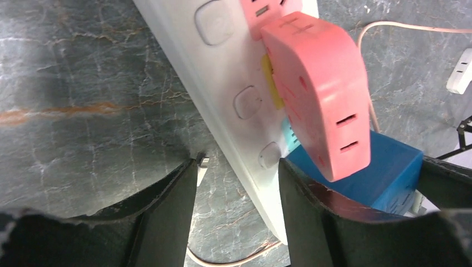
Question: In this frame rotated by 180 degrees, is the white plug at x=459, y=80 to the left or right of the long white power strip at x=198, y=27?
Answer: left

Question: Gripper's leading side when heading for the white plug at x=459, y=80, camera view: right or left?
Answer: right

